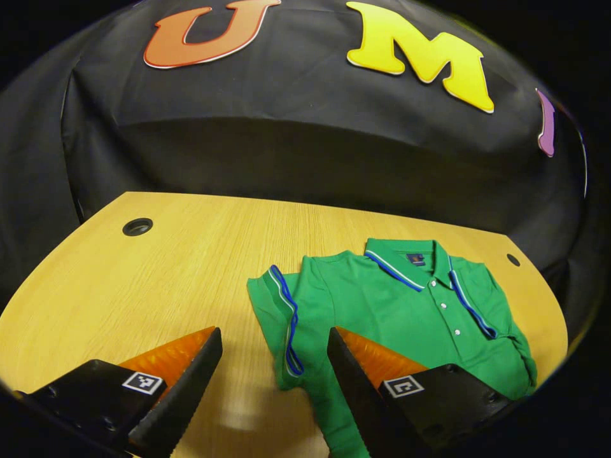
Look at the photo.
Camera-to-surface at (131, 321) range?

11.9 centimeters

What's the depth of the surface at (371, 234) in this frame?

31.1 centimeters

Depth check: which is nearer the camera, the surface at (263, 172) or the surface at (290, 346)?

the surface at (290, 346)

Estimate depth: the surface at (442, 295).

21.1 centimeters

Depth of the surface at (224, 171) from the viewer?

35.3 centimeters

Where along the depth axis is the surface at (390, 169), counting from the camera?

37.5 centimeters

